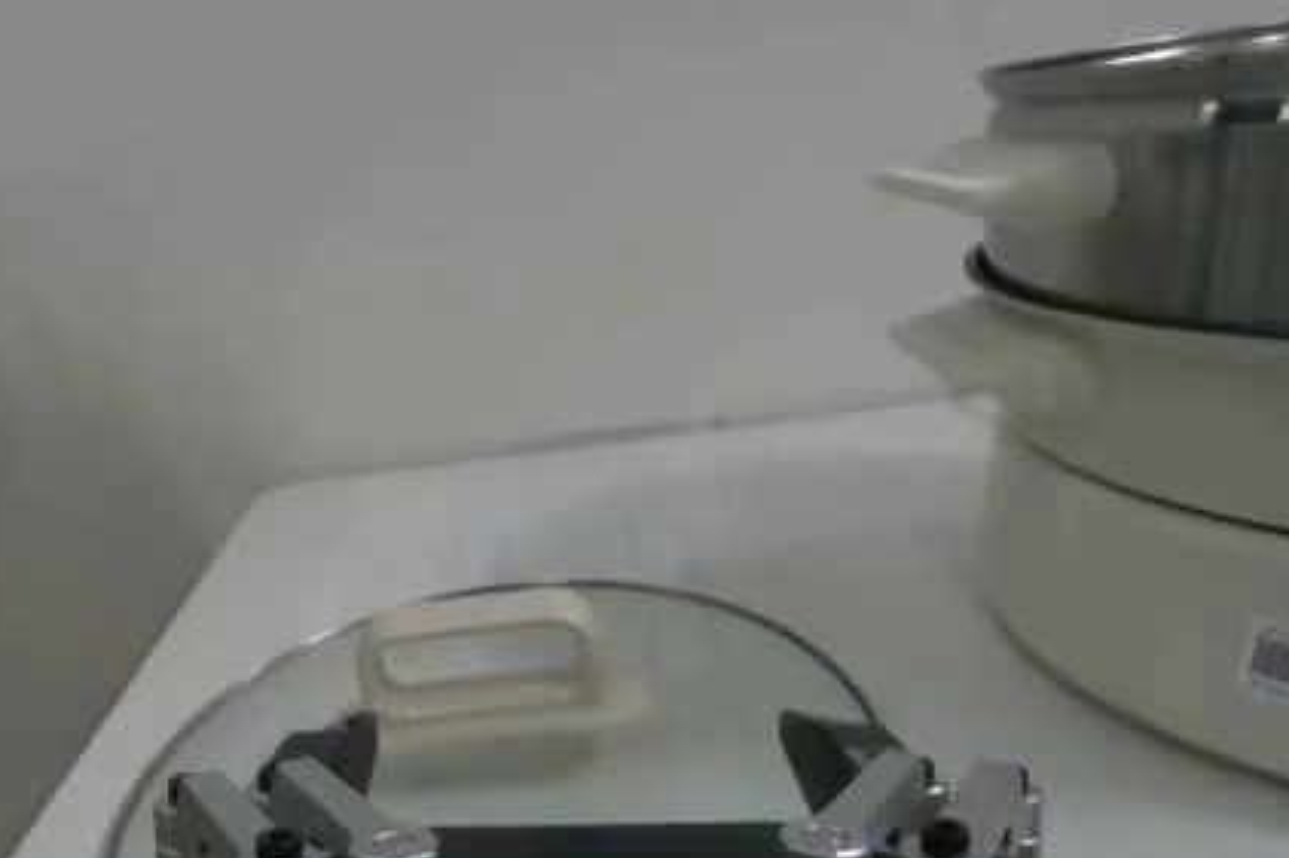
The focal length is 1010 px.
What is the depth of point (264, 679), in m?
0.462
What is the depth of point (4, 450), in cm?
73.7
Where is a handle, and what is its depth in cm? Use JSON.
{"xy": [1018, 181], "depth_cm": 30.1}
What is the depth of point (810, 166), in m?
0.642
